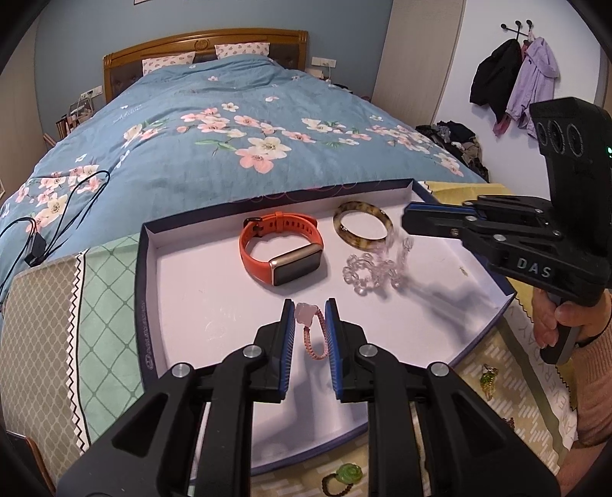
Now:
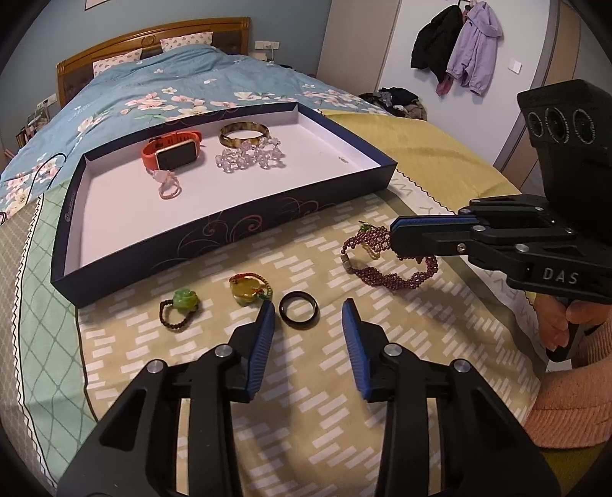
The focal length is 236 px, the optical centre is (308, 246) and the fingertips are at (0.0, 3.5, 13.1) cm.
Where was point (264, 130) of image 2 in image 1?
[386, 220]
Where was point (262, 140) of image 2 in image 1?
[387, 239]
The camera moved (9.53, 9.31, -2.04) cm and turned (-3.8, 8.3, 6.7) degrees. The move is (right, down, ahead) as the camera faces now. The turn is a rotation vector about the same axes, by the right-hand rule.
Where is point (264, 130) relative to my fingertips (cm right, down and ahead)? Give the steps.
In image 1: (386, 220)
Lens distortion: too large to triangulate
Depth by eye: about 26.3 cm
Right of the camera: about -5.4 cm
Down from the camera: about -14.3 cm
Offset = (right, down, depth) - fingertips = (-5.4, -14.3, 26.3) - (0.0, 3.5, 13.1) = (-5.4, -17.8, 13.2) cm
Is that point where the fingertips would close? no
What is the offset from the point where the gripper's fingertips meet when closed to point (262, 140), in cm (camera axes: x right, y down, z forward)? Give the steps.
In image 1: (387, 239)
Lens distortion: too large to triangulate
Depth by eye: about 23.2 cm
Right of the camera: about -5.0 cm
Down from the camera: about -11.4 cm
Offset = (right, down, depth) - fingertips = (-5.0, -11.4, 23.2) - (0.0, 3.5, 13.1) = (-5.0, -14.9, 10.1) cm
Is that point where the fingertips would close? no
